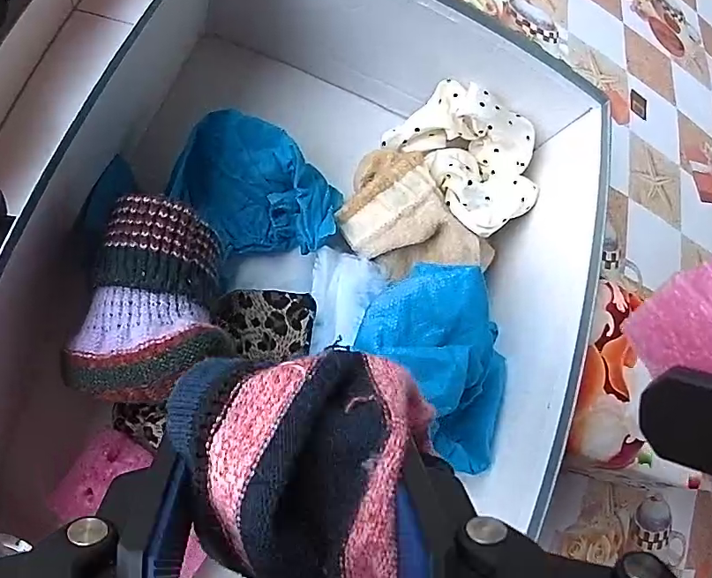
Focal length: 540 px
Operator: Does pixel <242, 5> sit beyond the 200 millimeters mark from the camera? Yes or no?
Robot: yes
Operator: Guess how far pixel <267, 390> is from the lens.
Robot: 97 millimeters
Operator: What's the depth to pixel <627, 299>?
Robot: 261 millimeters
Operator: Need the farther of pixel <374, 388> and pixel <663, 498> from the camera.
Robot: pixel <663, 498>
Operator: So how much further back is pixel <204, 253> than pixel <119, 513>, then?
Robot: 111 millimeters
